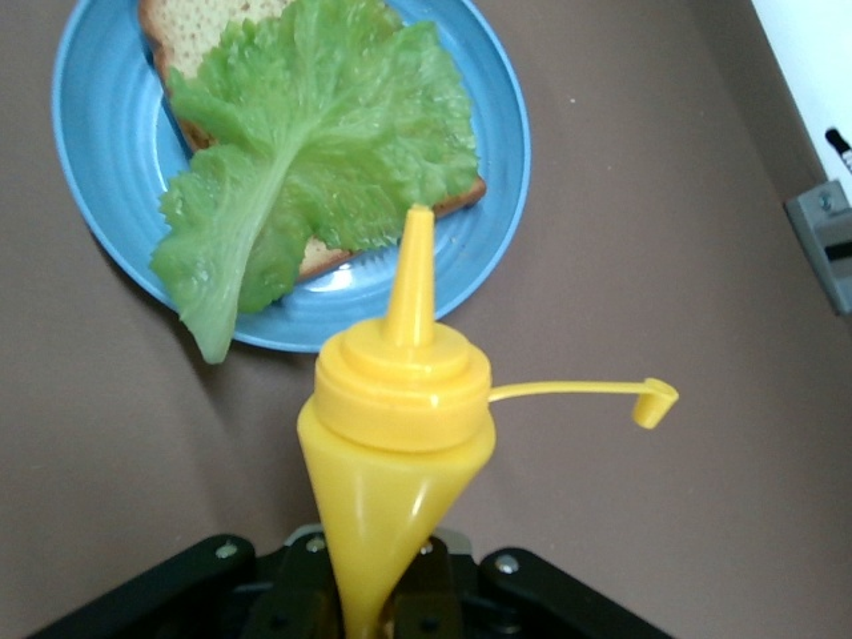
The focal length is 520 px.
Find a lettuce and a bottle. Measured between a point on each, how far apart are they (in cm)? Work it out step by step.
Lettuce: at (318, 148), depth ≈ 20.0 cm
Bottle: at (396, 426), depth ≈ 9.8 cm
Difference in the image plane ≈ 9.5 cm
Depth difference = 20.0 - 9.8 = 10.2 cm
Total distance = √(difference in the image plane² + depth difference²) = √(9.5² + 10.2²) = 13.9 cm
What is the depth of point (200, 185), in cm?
18.6
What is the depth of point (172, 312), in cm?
22.1
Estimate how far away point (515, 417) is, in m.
0.260
